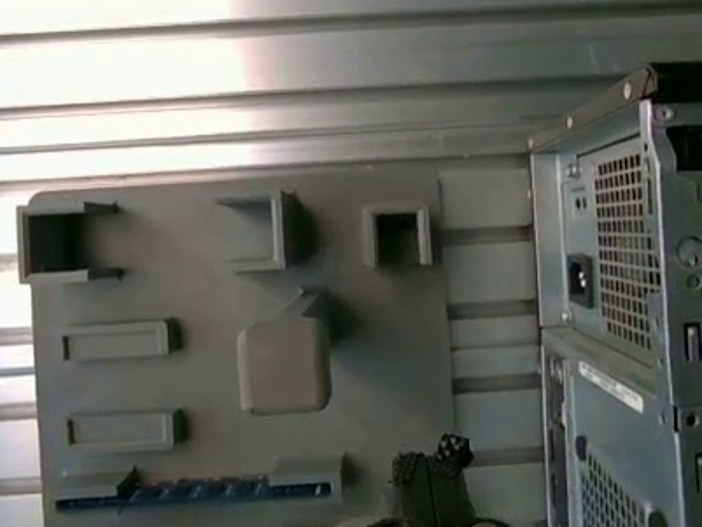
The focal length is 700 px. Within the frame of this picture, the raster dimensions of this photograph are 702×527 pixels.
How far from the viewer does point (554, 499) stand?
0.361 m

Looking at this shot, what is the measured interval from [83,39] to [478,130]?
0.723ft

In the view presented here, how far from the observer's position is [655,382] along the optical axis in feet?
0.738

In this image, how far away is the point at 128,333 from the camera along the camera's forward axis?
14.31 inches

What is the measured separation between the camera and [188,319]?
37.2cm

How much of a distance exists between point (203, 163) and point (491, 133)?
0.156 metres

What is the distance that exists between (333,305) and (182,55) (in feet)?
0.517

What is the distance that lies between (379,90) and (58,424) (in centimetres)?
24.3

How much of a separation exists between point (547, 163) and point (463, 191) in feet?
0.153

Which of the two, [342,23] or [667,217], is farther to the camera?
[342,23]

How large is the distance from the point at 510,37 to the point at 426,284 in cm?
14.1

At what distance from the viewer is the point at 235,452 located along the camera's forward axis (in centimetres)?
37.5

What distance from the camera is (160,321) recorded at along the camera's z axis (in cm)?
36.3

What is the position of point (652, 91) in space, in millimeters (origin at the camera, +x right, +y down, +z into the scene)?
(89, -51, 198)

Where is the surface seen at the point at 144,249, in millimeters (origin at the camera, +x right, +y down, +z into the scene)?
(-108, -8, 371)

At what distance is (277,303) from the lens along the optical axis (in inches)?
14.57

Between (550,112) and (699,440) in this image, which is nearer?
(699,440)

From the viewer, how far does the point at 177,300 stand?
371mm

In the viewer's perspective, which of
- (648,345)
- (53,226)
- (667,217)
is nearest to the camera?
(667,217)

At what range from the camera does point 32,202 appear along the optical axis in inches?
14.58

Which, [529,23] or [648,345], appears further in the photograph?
[529,23]

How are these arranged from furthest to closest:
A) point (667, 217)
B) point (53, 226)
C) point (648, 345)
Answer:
point (53, 226) > point (648, 345) > point (667, 217)

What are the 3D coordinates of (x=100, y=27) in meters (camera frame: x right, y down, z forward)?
(-0.136, -0.129, 0.374)
